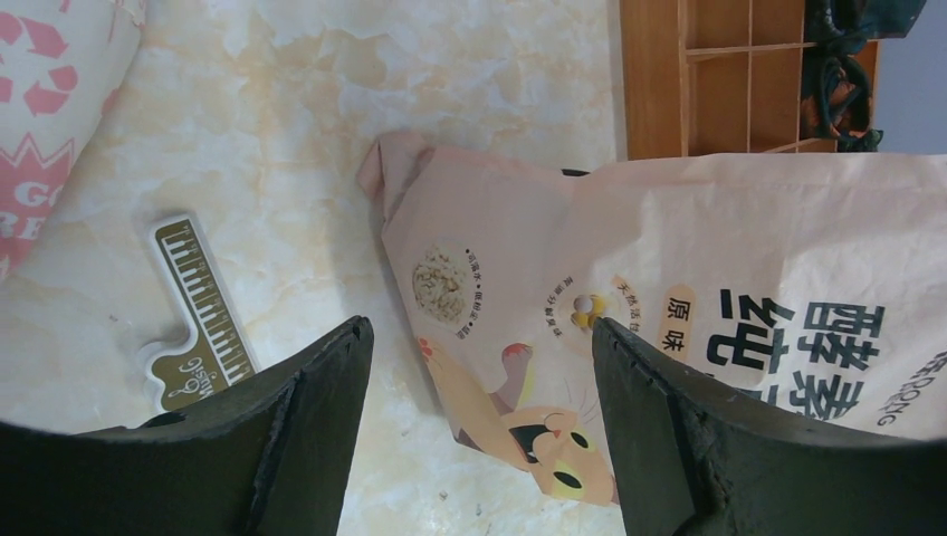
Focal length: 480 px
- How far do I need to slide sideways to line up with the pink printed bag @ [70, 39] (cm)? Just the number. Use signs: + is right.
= -13.9
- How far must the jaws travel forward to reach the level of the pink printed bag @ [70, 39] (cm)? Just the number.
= 8.2
